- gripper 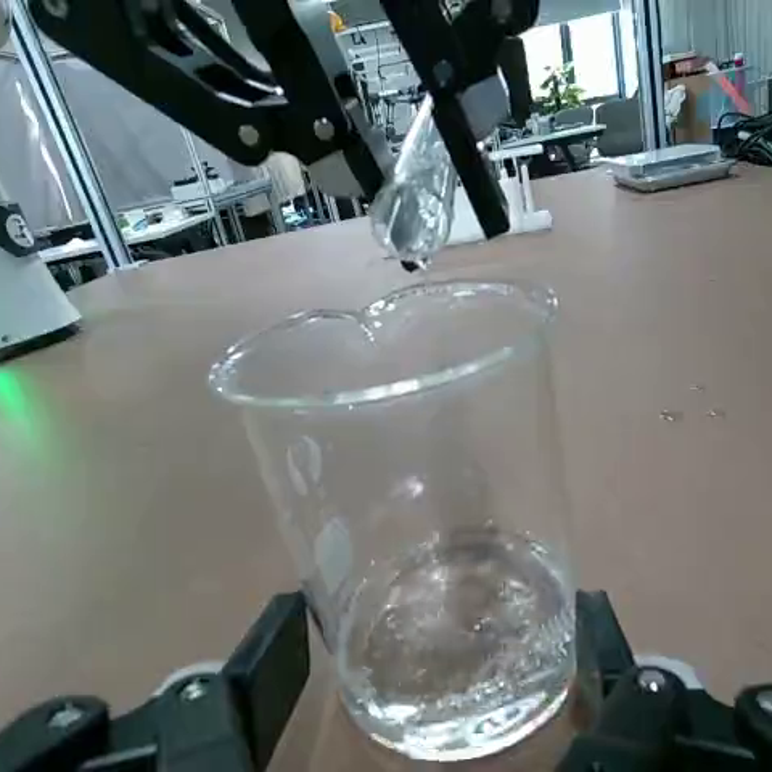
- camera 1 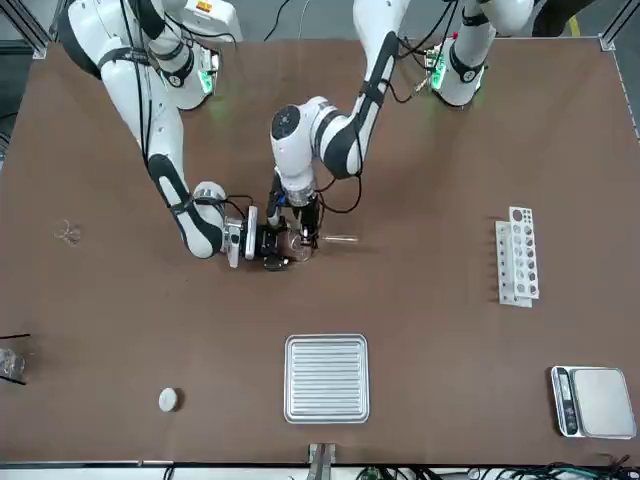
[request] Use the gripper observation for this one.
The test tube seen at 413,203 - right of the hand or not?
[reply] no
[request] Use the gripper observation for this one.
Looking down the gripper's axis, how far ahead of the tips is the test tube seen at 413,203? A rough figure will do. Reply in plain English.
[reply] Approx. 100 millimetres.
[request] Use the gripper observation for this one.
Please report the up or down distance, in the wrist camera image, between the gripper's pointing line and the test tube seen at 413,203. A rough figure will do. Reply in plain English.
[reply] Roughly 116 millimetres up.
